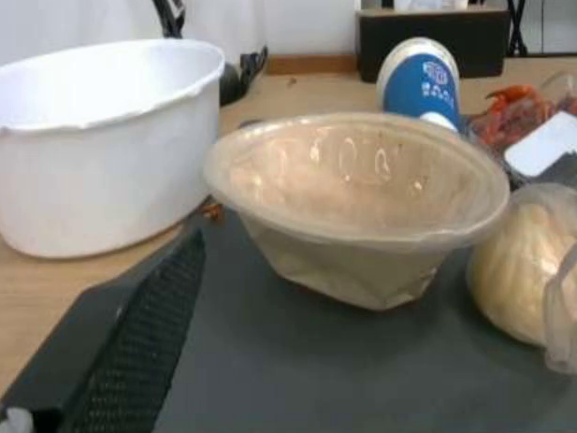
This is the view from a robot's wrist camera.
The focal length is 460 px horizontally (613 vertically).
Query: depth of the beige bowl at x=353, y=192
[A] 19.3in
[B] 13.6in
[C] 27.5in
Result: B
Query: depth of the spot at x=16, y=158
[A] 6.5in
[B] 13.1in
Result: B
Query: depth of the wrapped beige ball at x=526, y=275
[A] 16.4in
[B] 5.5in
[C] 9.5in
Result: C
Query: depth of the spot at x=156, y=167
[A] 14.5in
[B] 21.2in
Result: A
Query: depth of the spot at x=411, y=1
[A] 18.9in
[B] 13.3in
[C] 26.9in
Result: C
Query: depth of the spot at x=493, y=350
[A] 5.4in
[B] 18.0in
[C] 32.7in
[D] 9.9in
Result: D
